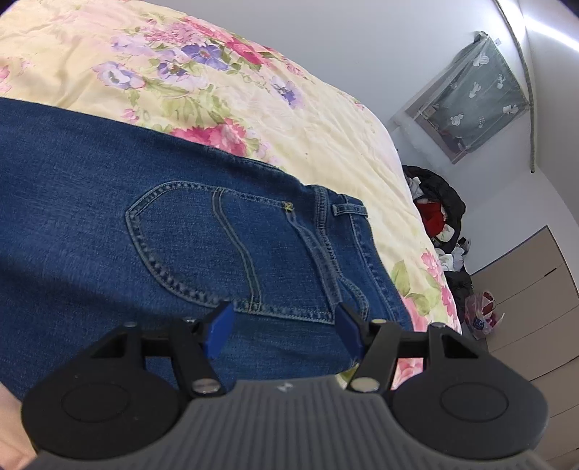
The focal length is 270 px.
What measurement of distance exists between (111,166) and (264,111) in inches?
10.12

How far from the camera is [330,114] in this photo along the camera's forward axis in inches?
21.29

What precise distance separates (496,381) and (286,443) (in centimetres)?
5.4

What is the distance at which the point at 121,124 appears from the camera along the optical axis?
22.4 cm

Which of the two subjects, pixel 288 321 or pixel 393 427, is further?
pixel 288 321

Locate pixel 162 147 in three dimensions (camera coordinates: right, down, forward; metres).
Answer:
(-0.128, -0.099, 0.242)

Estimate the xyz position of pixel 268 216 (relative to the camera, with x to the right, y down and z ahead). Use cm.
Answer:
(-2.0, -2.8, 27.3)

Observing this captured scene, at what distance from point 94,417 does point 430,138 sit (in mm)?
2399

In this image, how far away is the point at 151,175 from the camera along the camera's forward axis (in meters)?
0.221

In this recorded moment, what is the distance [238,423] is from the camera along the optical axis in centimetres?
4.4

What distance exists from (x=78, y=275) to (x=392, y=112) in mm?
2111

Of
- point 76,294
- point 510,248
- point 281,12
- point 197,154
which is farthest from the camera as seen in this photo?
point 510,248

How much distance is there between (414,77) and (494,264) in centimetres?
193.6

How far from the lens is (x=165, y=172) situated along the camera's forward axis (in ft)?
0.760

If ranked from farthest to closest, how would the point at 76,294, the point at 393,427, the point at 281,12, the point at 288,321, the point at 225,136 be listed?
the point at 281,12
the point at 225,136
the point at 288,321
the point at 76,294
the point at 393,427

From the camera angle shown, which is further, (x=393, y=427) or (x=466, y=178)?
(x=466, y=178)

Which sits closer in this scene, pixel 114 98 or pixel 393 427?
pixel 393 427

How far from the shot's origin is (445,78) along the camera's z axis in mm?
1456

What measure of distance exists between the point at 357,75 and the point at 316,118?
4.620ft

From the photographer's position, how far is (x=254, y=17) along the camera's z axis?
117.1cm

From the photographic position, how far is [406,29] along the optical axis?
1203 millimetres

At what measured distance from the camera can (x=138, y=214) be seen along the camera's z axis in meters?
0.195

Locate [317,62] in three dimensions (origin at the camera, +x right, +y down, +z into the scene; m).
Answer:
(0.188, -1.163, 1.441)
